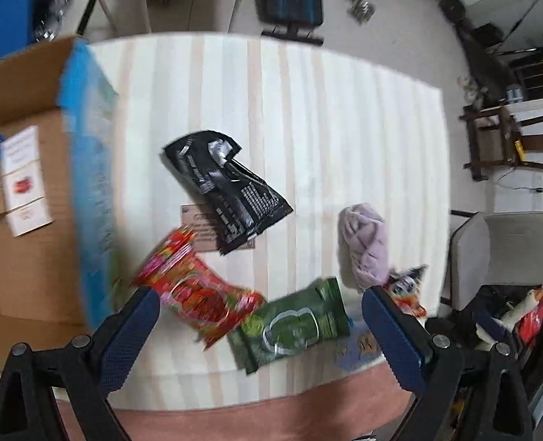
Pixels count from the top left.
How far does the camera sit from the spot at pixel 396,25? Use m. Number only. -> 1.155
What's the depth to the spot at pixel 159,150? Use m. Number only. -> 0.218
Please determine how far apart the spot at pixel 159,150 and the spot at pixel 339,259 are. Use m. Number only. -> 0.229
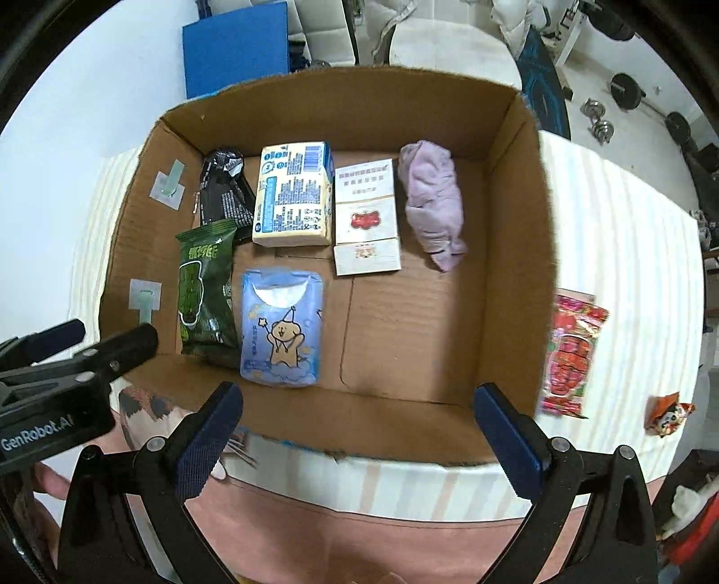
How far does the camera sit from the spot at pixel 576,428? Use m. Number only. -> 0.215
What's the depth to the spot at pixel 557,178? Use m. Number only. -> 0.229
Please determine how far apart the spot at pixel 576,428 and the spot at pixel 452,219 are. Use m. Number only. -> 0.268
